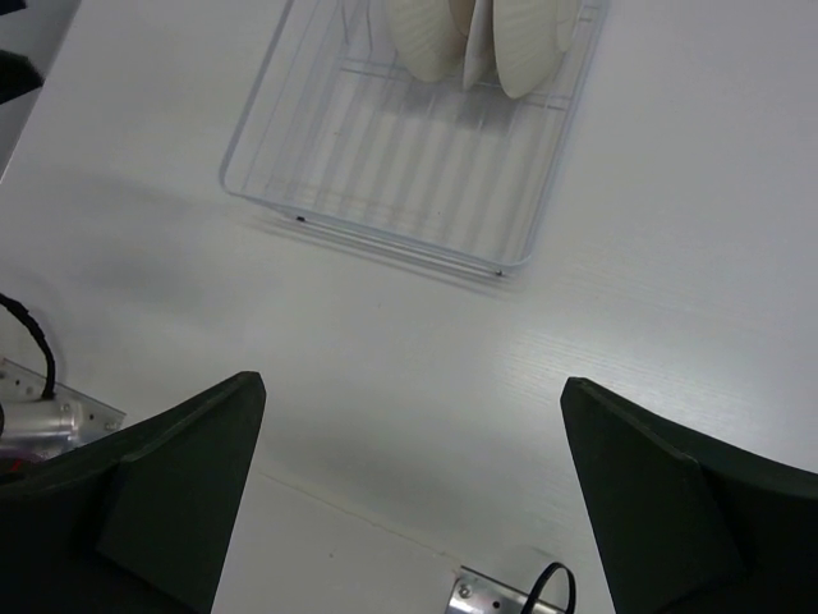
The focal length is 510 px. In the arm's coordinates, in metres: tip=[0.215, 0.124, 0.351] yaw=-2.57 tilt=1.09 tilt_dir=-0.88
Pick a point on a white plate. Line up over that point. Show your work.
White plate: pixel (430, 28)
Spot straight below the gripper: (496, 413)
Error right in the image ≈ -0.030 m
Error up in the image ≈ 0.323 m
Image right, in the arm's axes = (cos(yaw), sin(yaw)) = (cos(-2.57), sin(-2.57)) = (-0.841, -0.541)
Image up, in the arm's axes = (-sin(yaw), cos(yaw)) = (0.541, -0.841)
Move = error right · image right + error up · image up = -0.030 · (-0.841, -0.541) + 0.323 · (0.541, -0.841) = (0.200, -0.255) m
Target = tip + move = (0.215, 0.124) + (0.200, -0.255) = (0.415, -0.131) m
Length of the move = √(0.200² + (-0.255)²) = 0.324 m
Lined up already (within 0.02 m)? 0.324 ≥ 0.02, so no
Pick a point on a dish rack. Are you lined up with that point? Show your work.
Dish rack: pixel (436, 172)
Spot straight below the gripper: (496, 413)
Error right in the image ≈ -0.052 m
Error up in the image ≈ 0.259 m
Image right, in the arm's axes = (cos(yaw), sin(yaw)) = (cos(-2.57), sin(-2.57)) = (-0.841, -0.541)
Image up, in the arm's axes = (-sin(yaw), cos(yaw)) = (0.541, -0.841)
Move = error right · image right + error up · image up = -0.052 · (-0.841, -0.541) + 0.259 · (0.541, -0.841) = (0.184, -0.190) m
Target = tip + move = (0.215, 0.124) + (0.184, -0.190) = (0.399, -0.066) m
Length of the move = √(0.184² + (-0.190)²) = 0.264 m
Lined up (within 0.02 m)? 0.264 ≥ 0.02, so no
